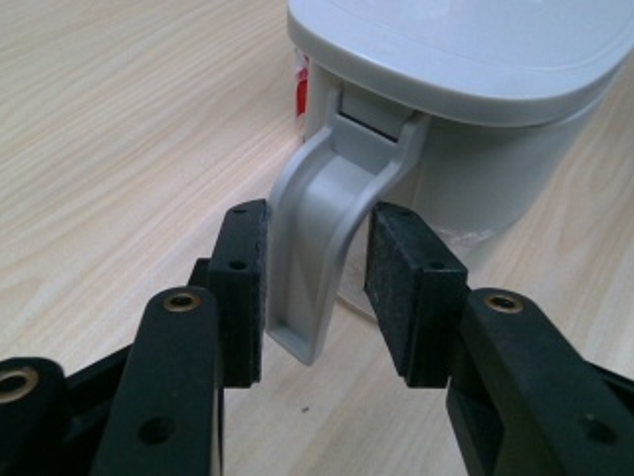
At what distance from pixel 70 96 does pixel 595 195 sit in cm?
30.5

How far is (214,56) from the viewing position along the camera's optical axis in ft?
0.953

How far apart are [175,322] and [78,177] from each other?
0.616 ft

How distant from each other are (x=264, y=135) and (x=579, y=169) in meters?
0.172

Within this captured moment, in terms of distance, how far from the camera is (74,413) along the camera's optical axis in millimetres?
60

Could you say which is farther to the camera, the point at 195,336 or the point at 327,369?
the point at 327,369

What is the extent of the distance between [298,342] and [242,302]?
4.9 cm

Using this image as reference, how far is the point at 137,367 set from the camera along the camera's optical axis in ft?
0.183

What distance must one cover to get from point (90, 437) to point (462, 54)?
3.53 inches

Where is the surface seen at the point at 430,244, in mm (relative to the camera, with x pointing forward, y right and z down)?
(87, 22, 1)

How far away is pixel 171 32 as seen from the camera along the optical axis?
0.309 m

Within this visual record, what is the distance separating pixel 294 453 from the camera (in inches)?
5.74

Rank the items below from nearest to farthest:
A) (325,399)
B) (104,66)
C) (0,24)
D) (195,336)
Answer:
1. (195,336)
2. (325,399)
3. (104,66)
4. (0,24)

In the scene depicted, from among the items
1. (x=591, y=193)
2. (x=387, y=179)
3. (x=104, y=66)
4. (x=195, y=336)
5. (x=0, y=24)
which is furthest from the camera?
(x=0, y=24)

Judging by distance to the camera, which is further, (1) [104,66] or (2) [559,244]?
(1) [104,66]

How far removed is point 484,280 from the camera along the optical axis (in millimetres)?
192

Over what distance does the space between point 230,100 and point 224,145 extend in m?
0.042

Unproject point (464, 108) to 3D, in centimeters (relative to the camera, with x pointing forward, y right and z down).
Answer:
(8.0, 2.7, -2.4)

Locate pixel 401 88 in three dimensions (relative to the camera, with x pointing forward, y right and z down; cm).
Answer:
(8.2, 1.6, -2.8)

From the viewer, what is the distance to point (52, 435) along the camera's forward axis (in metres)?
0.053

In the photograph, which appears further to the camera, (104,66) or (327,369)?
(104,66)

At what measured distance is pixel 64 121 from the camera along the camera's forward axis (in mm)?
243

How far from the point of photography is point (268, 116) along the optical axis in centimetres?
25.4
